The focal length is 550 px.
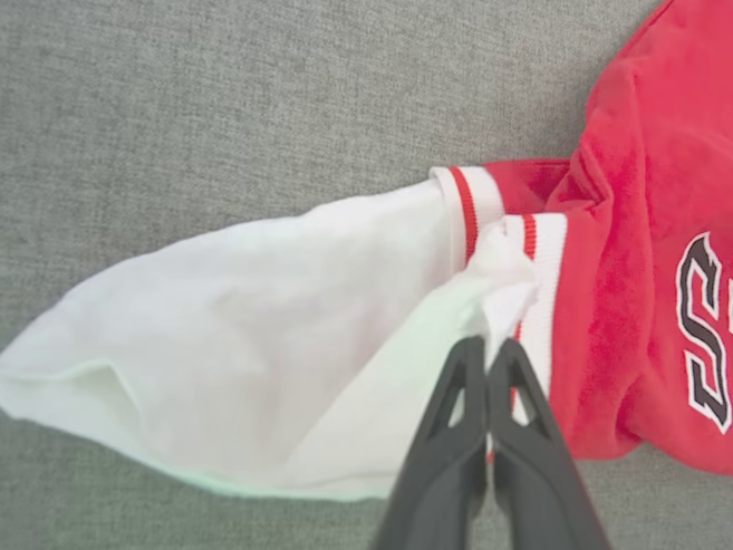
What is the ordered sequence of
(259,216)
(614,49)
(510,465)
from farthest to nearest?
(614,49) → (259,216) → (510,465)

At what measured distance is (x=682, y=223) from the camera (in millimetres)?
161

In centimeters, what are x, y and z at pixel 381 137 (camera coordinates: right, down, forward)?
(0.5, -4.1, 17.0)

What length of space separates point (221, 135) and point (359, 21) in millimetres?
56

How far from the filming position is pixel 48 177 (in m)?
0.151

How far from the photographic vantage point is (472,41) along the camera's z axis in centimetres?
18.2

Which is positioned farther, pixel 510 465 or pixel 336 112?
pixel 336 112

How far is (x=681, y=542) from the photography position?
184 mm

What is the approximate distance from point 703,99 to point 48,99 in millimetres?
203

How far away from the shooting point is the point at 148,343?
134mm

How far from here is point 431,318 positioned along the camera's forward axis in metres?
0.117

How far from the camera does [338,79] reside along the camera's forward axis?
0.170 meters

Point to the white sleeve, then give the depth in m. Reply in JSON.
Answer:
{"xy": [252, 346], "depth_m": 0.141}

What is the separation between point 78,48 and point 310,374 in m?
0.101

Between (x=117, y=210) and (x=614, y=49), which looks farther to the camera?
(x=614, y=49)

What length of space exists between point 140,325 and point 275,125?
65 millimetres

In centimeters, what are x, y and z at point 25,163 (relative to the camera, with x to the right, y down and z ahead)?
(-8.0, -2.6, 15.1)

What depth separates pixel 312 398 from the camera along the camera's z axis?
14.3cm
